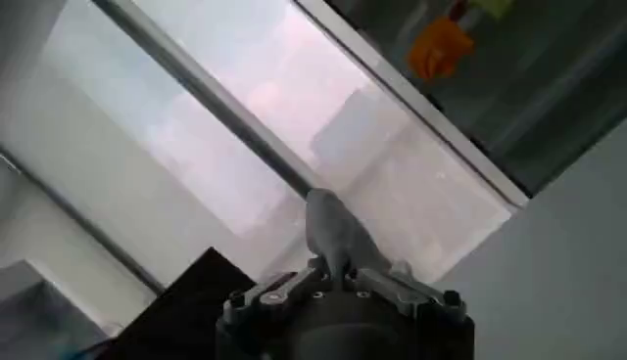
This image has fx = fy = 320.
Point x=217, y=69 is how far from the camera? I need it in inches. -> 70.8 inches or so.
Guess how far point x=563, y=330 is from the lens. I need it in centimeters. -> I'd estimate 36.7 centimeters.
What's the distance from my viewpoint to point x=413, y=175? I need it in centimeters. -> About 171.9 centimeters from the camera.
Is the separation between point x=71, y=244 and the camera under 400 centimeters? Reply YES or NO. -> YES
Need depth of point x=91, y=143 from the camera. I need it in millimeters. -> 2051 millimeters or so.
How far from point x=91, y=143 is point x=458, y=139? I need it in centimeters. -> 216.5 centimeters or so.
